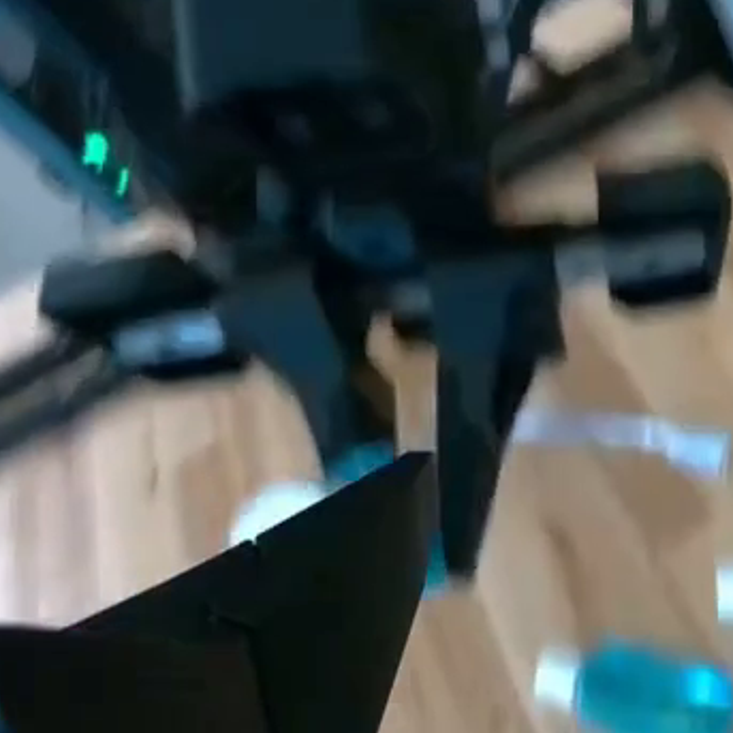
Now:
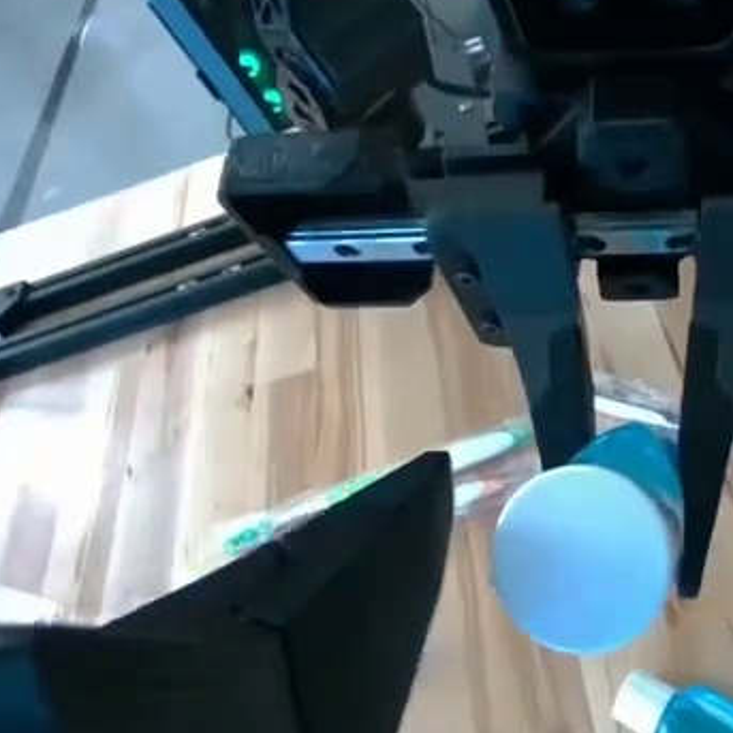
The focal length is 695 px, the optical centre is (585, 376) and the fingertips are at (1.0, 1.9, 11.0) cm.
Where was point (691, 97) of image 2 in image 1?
[415, 189]
